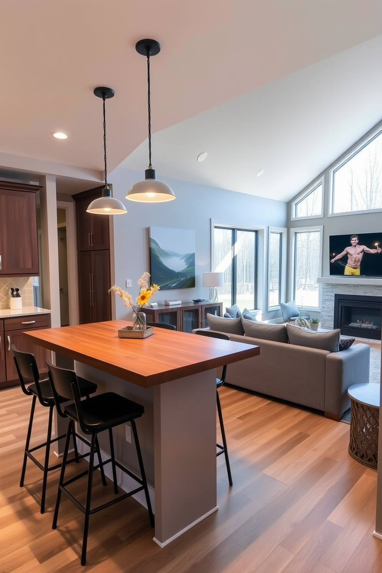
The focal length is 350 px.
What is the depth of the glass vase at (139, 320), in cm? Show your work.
Edges: (139, 311), (139, 330)
True size ≈ 13.4 cm
Apparent size = 330 - 311 = 19 px
Depth = focal length · true size / apparent size = 350 · 13.4 / 19 = 246.8 cm
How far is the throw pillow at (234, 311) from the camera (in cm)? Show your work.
Edges: (225, 312), (241, 312)
True size ≈ 23.1 cm
Apparent size = 241 - 225 = 16 px
Depth = focal length · true size / apparent size = 350 · 23.1 / 16 = 505.3 cm
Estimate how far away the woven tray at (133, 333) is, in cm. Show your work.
Edges: (118, 332), (153, 333)
True size ≈ 24.8 cm
Apparent size = √((153 - 118)² + (333 - 332)²) = 35 px
Depth = focal length · true size / apparent size = 350 · 24.8 / 35 = 248.0 cm
